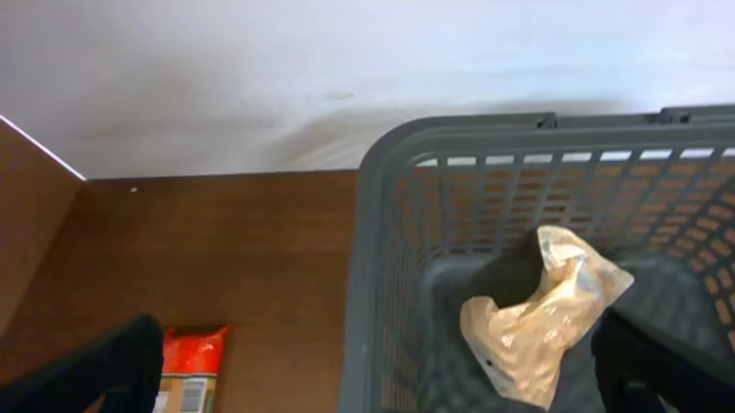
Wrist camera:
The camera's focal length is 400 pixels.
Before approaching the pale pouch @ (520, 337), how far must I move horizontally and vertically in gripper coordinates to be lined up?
5.5 inches to the right, 10.6 inches down.

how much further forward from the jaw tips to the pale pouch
10.1 inches.

